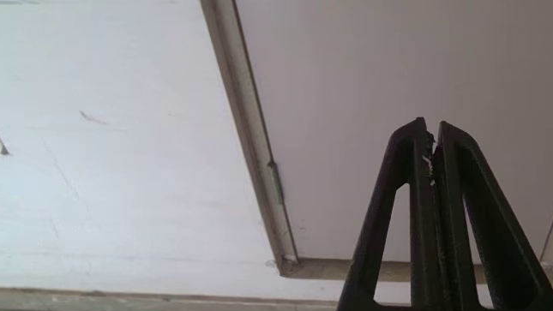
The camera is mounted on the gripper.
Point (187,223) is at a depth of 1.105 meters.
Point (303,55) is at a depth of 0.812 meters.
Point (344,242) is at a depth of 1.102 meters.
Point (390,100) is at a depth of 0.834 meters.
